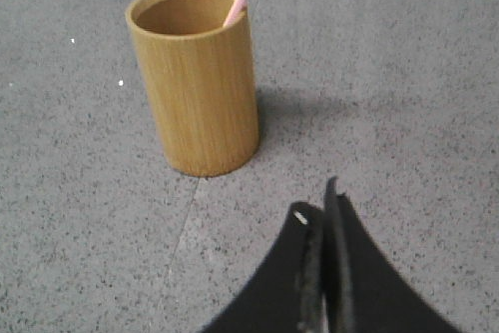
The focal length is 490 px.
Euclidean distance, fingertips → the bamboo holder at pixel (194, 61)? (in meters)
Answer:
0.229 metres
